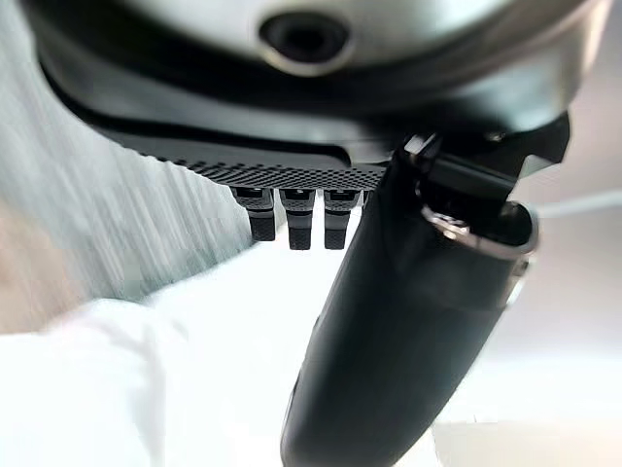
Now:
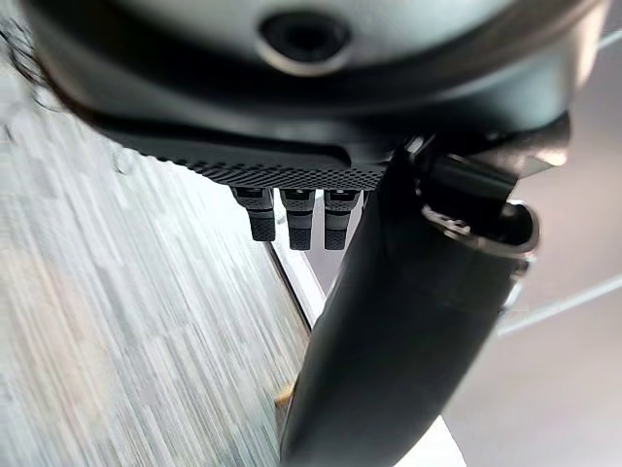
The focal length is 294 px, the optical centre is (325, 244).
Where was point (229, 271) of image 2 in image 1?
hidden
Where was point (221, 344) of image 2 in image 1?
hidden
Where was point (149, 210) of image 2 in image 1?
hidden
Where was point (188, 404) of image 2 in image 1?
[178, 202]
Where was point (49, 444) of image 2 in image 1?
[63, 183]
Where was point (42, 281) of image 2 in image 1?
hidden
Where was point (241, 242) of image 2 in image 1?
hidden
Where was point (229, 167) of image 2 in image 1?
on the gripper
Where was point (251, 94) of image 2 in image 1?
on the gripper
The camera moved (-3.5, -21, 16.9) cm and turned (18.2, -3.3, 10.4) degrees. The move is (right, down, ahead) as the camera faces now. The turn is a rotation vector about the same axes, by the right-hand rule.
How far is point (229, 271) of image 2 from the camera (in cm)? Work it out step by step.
Match in image 1: hidden, so can't triangulate
Estimated depth ≈ 143.4 cm
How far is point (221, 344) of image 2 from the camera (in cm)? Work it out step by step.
Match in image 1: hidden, so can't triangulate
Estimated depth ≈ 115.5 cm
